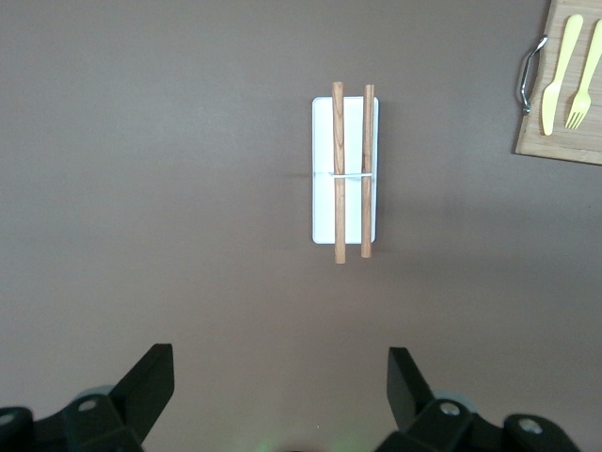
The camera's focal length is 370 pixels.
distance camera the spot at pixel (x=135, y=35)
58.6 cm, roughly.
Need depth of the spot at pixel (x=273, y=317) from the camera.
Its depth is about 67.1 cm.
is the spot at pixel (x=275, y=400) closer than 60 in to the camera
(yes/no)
yes
